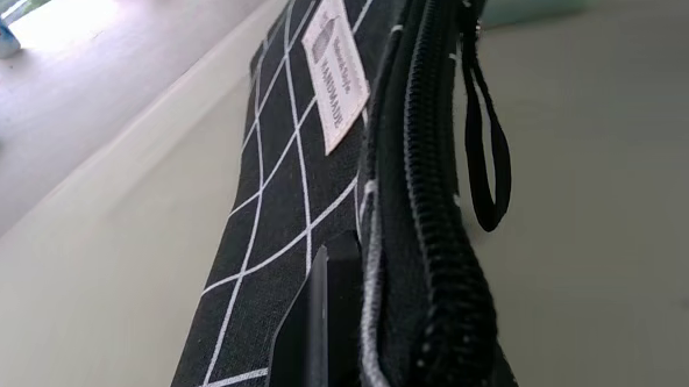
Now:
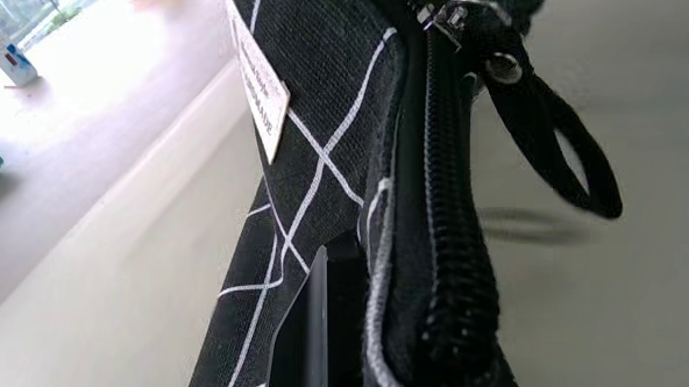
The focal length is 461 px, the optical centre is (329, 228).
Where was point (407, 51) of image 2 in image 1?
moved
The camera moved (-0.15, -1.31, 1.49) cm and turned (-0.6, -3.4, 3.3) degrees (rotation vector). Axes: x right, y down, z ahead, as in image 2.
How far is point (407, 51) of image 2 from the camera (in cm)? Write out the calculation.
In image 1: it moved, so can't triangulate
Estimated depth ≈ 7.5 cm
